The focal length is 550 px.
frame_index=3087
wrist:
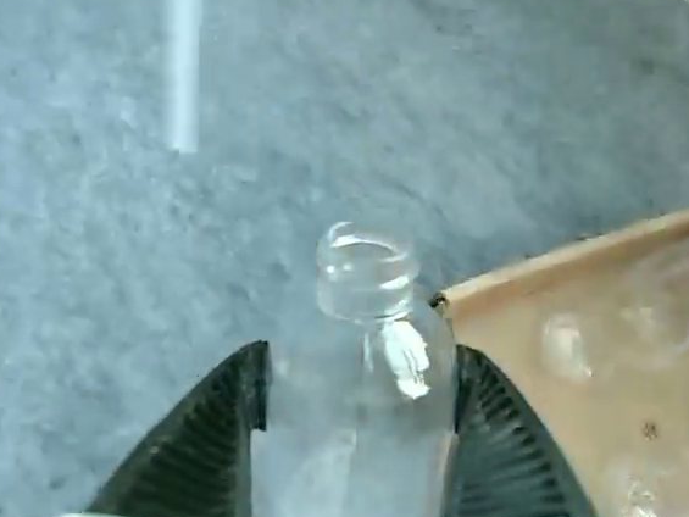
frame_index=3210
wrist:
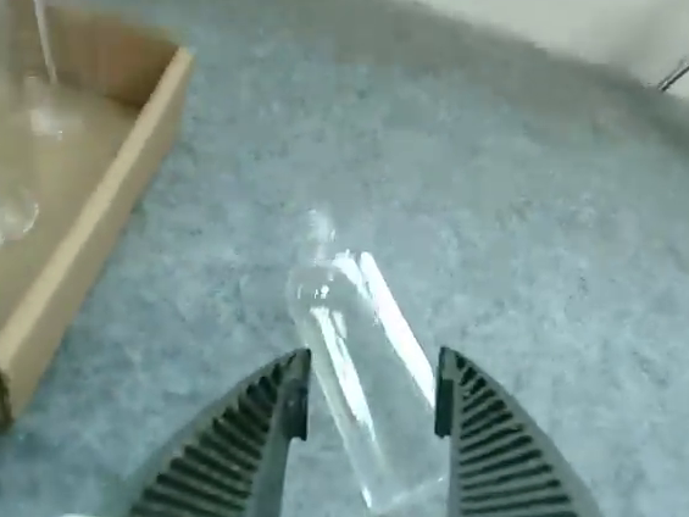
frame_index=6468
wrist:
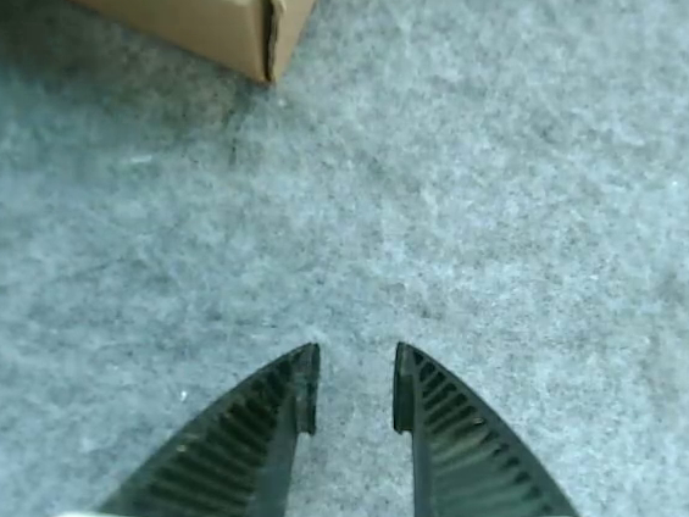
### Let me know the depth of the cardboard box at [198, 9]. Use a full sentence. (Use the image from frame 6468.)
The distance from the camera to the cardboard box at [198, 9] is 4.3 in.

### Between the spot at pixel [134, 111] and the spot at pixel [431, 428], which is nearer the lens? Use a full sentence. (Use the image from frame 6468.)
When the spot at pixel [431, 428] and the spot at pixel [134, 111] are compared by distance to the camera, the closer is the spot at pixel [431, 428].

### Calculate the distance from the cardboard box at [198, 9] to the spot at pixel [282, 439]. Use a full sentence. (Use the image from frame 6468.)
The cardboard box at [198, 9] and the spot at pixel [282, 439] are 3.2 in apart.

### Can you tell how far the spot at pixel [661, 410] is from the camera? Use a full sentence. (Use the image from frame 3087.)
The distance between the lens and the spot at pixel [661, 410] is 9.9 in.

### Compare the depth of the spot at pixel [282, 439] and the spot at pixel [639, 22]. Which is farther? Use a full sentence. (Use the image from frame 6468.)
Of the pair the spot at pixel [282, 439] and the spot at pixel [639, 22], the one farther out is the spot at pixel [639, 22].

